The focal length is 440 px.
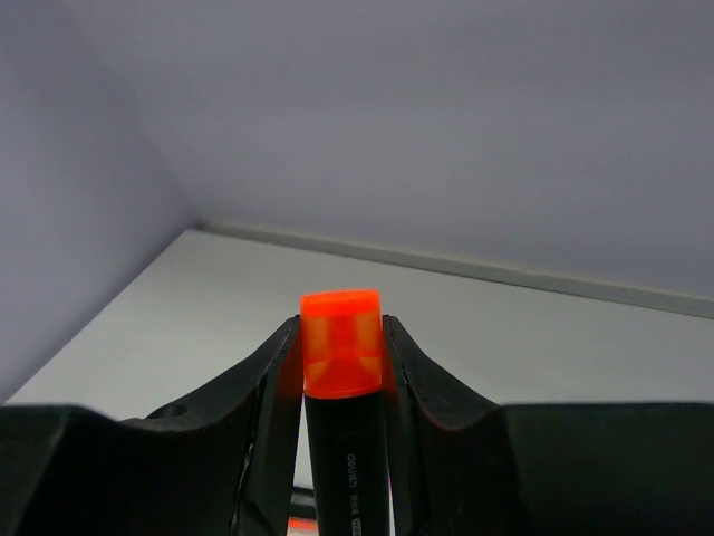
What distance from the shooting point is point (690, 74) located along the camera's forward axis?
335 millimetres

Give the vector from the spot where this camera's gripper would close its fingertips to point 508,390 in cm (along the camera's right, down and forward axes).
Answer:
(15.0, 9.7, 27.9)

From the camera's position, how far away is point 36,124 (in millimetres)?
614

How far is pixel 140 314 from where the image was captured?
0.679 m

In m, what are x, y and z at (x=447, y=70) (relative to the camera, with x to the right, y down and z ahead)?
(0.087, -0.196, 0.430)

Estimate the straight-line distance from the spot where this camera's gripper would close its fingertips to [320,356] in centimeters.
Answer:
1.6

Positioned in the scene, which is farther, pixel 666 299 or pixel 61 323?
pixel 61 323

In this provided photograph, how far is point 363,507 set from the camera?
14.3cm

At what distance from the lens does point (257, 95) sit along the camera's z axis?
58.2 cm

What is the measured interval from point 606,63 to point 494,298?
0.262 m

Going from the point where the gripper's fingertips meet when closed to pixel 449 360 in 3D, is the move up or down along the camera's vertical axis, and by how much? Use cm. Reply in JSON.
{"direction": "down", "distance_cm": 7.6}

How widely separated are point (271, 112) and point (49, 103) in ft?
1.077

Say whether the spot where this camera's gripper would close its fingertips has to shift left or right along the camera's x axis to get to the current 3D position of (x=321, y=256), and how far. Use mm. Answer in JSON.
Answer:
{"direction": "left", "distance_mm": 51}

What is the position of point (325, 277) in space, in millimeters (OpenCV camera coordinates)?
(-48, 9, 629)

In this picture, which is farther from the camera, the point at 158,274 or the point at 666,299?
the point at 158,274

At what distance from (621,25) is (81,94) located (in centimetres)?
70.0

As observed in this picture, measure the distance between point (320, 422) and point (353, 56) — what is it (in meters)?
0.434

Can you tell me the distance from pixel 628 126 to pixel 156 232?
28.98 inches

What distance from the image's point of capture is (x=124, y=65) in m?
0.676

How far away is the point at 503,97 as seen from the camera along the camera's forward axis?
0.419 meters

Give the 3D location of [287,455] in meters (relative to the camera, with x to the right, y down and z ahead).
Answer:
(-0.016, 0.041, 0.099)

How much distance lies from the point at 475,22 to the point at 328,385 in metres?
0.375

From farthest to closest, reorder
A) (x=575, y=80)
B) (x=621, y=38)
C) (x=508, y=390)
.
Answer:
(x=508, y=390) → (x=575, y=80) → (x=621, y=38)

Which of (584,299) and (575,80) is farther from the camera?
(584,299)

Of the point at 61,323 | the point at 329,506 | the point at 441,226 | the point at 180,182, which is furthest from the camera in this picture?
the point at 180,182

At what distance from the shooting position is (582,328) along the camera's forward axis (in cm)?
45.7

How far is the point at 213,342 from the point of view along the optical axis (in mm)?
591
